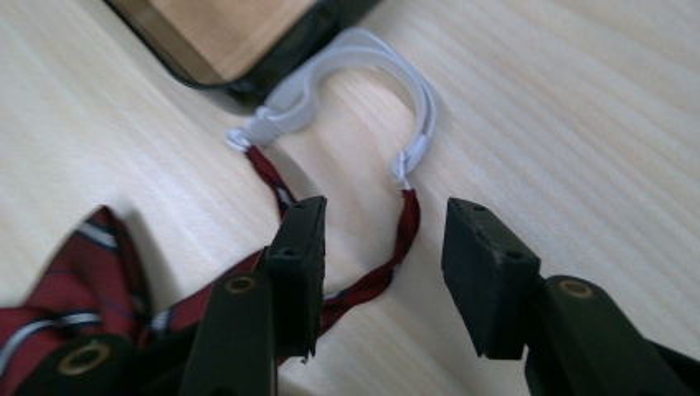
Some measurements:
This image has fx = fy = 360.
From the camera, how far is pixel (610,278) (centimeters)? 13 cm
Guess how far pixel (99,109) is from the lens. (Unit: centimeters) 15 cm
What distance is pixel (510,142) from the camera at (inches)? 5 in
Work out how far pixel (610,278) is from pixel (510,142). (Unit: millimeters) 59 mm
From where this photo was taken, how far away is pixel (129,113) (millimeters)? 146 mm
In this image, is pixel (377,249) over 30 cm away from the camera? No
